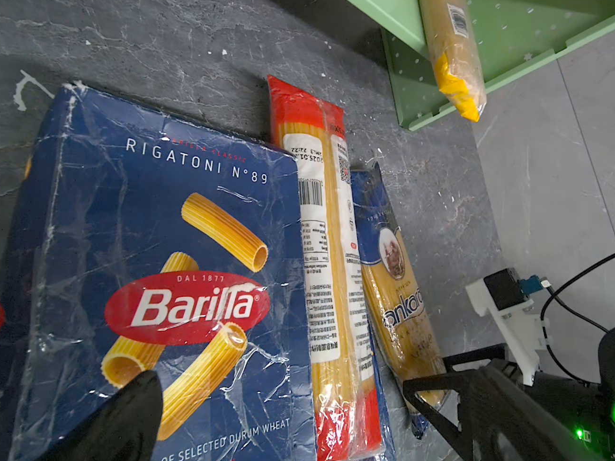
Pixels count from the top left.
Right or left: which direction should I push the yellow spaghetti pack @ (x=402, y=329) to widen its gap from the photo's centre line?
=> right
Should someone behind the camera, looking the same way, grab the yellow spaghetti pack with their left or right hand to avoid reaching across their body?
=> right
